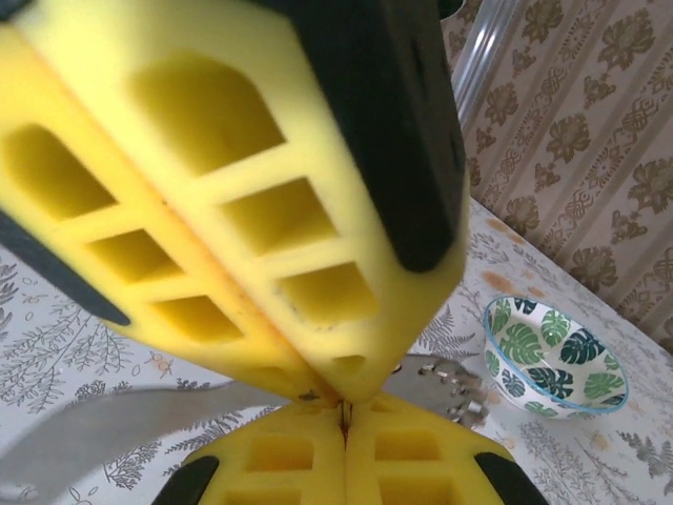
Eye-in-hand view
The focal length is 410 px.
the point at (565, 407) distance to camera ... 29.6 cm
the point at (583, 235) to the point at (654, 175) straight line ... 11.6 cm
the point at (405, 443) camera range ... 7.1 cm
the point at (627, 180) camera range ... 53.8 cm
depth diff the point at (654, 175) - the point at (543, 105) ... -12.5 cm
